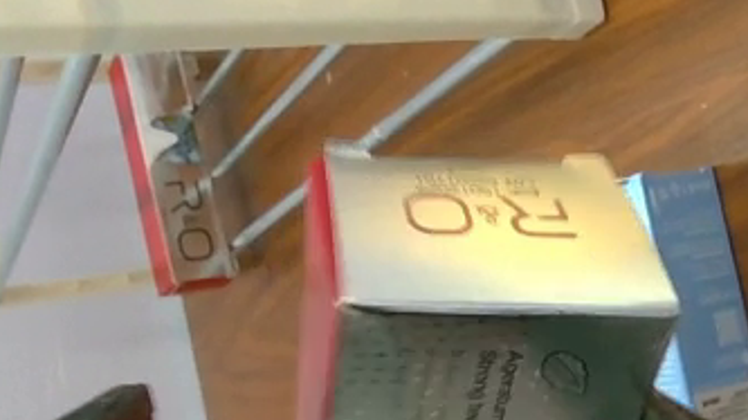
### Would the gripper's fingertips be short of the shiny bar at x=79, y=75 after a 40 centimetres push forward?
nope

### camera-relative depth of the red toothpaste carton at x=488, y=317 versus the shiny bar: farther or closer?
closer

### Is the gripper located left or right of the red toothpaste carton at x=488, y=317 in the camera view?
left

